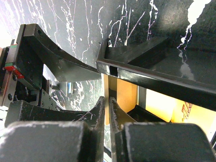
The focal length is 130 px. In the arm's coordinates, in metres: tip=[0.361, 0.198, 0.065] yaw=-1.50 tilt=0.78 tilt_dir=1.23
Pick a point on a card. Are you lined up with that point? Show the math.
Card: at (126, 97)
Spot straight below the gripper: (134, 79)
Offset right in the picture ≈ 0.011 m, after correcting for the viewing angle (in raw pixels, the point is left of the landing spot)
Offset up in the picture ≈ -0.007 m
Picture right, in the arm's axes = (cos(yaw), sin(yaw)) = (cos(-1.50), sin(-1.50)) = (0.071, -0.997)
Picture up, in the arm's axes = (-sin(yaw), cos(yaw)) = (0.997, 0.071)
Move = offset right × picture right + offset up × picture up = 0.011 × (0.071, -0.997) + (-0.007) × (0.997, 0.071) = (-0.006, -0.011) m
Target = tip + move = (0.361, 0.198) + (-0.006, -0.011) = (0.355, 0.187) m
Length of the move = √((-0.006)² + (-0.011)²) = 0.013 m
Lined up (within 0.02 m)? 0.013 < 0.02, so yes
